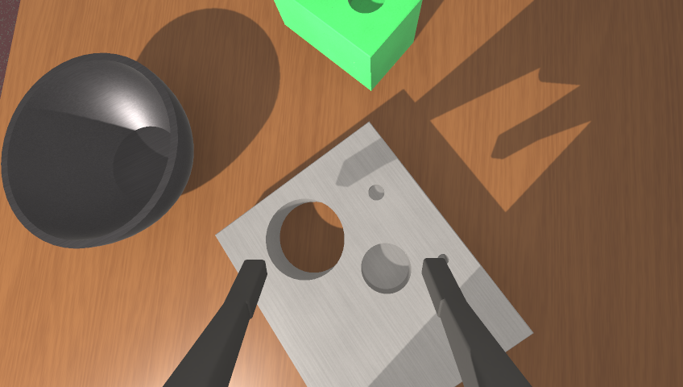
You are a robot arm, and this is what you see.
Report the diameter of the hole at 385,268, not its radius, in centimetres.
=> About 2.5 cm.
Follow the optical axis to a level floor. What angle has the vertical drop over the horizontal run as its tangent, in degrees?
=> About 81 deg.
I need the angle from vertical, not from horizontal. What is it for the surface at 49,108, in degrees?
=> About 13 deg.
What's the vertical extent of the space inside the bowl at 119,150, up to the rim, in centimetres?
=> About 3.8 cm.
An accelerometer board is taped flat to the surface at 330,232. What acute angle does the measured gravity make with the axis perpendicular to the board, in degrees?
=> About 0 deg.
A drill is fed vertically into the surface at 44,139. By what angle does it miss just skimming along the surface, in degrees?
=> About 22 deg.
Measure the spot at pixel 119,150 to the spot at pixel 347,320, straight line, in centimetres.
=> About 18.6 cm.
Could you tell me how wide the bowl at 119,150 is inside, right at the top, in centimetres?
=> About 9.7 cm.
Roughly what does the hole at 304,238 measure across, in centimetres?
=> About 4.3 cm.
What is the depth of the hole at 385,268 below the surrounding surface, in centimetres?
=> About 1.0 cm.
